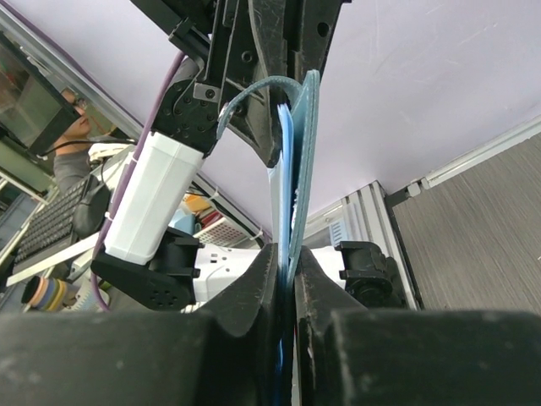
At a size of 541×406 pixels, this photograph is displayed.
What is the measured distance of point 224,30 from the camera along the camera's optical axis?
219 mm

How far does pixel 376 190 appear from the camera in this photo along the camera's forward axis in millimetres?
757

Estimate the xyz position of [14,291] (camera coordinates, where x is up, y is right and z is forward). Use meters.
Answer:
(-0.781, -2.249, 3.322)

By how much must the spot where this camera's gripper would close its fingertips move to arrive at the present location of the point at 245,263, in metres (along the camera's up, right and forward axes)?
(-0.059, -0.038, 0.329)

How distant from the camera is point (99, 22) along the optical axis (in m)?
0.581

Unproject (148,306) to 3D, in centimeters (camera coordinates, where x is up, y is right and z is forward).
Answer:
(-12.7, -14.9, 45.5)

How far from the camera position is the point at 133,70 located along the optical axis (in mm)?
626

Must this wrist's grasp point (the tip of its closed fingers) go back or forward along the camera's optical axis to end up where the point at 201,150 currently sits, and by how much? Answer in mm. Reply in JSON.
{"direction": "forward", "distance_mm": 197}

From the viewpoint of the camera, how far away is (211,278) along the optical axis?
455 mm

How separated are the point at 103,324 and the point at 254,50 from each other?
0.201 meters

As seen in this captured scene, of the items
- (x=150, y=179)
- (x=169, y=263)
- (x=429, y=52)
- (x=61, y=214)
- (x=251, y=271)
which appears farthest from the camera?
(x=61, y=214)

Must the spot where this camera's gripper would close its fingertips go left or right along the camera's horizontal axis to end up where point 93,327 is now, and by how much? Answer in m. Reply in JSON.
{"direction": "left", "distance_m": 0.022}

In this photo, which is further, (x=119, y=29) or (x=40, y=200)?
(x=40, y=200)

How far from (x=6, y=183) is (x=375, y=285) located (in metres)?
4.174

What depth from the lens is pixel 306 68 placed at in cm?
18.5

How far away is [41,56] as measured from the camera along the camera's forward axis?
0.604 meters

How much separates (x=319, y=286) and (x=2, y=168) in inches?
174.46

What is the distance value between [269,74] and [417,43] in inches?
20.36

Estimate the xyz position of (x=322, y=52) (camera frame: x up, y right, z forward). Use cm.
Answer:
(7.8, 2.7, 18.9)

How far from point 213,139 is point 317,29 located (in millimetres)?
162

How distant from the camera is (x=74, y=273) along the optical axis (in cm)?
357.4

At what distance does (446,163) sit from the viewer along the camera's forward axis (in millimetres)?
741

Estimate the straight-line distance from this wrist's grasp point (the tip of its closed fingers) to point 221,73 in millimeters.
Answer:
133

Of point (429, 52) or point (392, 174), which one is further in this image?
point (392, 174)

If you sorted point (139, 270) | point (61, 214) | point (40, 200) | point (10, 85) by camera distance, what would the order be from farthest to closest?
point (40, 200), point (61, 214), point (10, 85), point (139, 270)

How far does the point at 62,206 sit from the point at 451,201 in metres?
0.718

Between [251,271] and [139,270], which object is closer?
[251,271]
